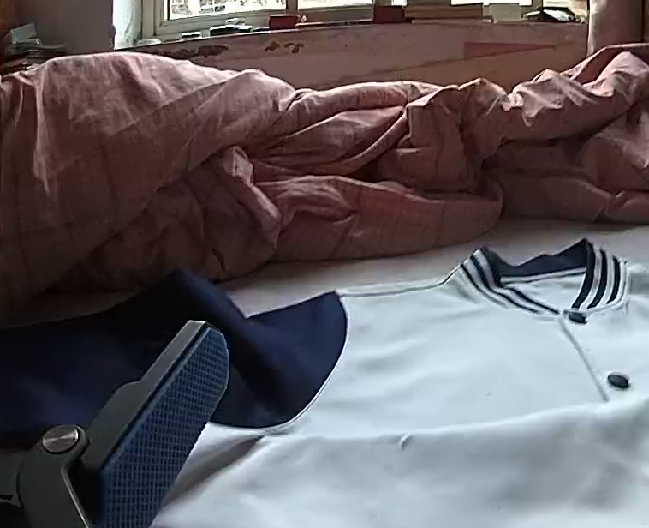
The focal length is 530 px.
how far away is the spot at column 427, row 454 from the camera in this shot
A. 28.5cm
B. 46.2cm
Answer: A. 28.5cm
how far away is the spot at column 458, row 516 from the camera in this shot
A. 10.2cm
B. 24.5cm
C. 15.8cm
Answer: B. 24.5cm
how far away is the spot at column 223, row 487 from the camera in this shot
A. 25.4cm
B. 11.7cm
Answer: A. 25.4cm
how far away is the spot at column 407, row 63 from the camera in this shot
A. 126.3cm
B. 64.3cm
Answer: A. 126.3cm
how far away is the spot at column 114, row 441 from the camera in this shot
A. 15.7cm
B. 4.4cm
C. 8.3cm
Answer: C. 8.3cm
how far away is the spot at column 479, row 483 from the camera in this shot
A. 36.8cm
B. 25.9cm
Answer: B. 25.9cm
